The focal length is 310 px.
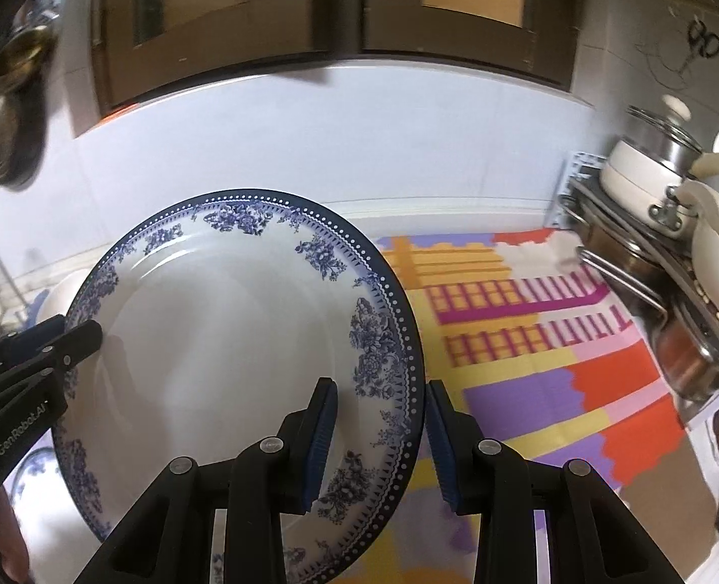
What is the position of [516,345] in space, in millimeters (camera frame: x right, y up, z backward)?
(166, -56, -296)

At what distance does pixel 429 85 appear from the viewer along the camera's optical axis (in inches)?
11.79

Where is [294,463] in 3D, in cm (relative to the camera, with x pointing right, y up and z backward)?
(-1.7, -4.3, -6.9)

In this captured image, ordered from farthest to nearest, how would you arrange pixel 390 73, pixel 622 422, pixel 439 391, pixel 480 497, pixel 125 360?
pixel 390 73 → pixel 622 422 → pixel 125 360 → pixel 439 391 → pixel 480 497

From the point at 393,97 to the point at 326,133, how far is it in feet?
0.294

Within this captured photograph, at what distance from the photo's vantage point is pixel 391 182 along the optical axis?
0.389 m

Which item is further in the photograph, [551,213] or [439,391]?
[551,213]

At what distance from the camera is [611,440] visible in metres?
0.202

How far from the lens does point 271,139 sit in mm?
327

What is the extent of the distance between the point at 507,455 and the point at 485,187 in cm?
41.6

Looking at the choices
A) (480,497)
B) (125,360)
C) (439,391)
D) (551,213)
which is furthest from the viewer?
(551,213)

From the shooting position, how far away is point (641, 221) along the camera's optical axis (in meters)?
0.258

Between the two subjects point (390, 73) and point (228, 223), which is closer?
point (228, 223)

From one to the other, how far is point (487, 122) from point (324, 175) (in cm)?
22.2

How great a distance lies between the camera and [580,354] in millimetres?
281

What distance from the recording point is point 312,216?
0.147 meters

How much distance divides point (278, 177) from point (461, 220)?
257 mm

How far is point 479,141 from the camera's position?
13.99 inches

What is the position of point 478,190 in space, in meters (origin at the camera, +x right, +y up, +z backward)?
(0.169, 0.148, -0.407)

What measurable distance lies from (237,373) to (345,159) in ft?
1.011

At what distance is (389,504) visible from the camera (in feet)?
0.281

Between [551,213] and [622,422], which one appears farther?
[551,213]

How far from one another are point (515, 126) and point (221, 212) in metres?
0.382
